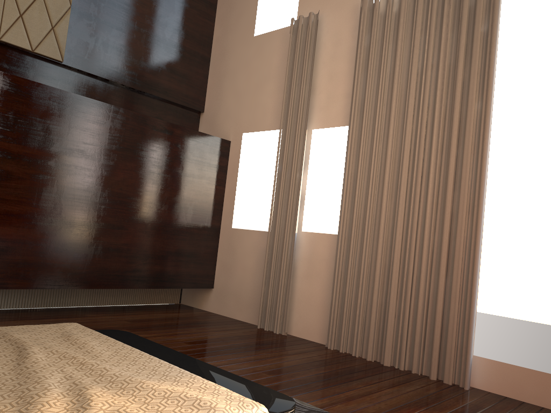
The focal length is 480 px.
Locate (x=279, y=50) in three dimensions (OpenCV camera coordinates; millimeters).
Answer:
(46, -1770, 5421)

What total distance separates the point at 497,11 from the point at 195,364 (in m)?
3.41

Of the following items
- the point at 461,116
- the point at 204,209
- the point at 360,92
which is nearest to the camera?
the point at 461,116

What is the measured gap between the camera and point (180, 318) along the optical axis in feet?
16.5

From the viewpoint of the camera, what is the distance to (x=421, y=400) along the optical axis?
10.2 feet

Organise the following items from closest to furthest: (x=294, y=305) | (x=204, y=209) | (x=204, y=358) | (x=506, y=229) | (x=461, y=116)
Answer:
(x=204, y=358) < (x=461, y=116) < (x=506, y=229) < (x=294, y=305) < (x=204, y=209)

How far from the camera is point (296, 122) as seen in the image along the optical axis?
5.03 meters

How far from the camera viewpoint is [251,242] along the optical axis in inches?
210

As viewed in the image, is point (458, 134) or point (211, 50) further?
point (211, 50)

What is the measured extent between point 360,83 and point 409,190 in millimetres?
1186

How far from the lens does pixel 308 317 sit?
15.4 feet

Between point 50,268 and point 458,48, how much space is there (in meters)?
3.97

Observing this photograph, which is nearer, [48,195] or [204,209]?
[48,195]

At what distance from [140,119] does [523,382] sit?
4.07m

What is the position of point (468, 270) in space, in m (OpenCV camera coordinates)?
(1.47, 0.49, 3.62)

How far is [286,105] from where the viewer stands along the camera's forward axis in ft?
16.9

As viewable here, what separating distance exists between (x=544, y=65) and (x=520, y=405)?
2.79 meters

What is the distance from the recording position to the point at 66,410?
54.8 inches

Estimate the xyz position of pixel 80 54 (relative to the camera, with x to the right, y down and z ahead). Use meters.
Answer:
(-2.04, -1.59, 4.99)

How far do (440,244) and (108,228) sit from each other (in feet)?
10.1

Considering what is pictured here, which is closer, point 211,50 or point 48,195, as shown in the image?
point 48,195

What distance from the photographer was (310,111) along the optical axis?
5.00 m

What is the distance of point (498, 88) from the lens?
4.35 metres
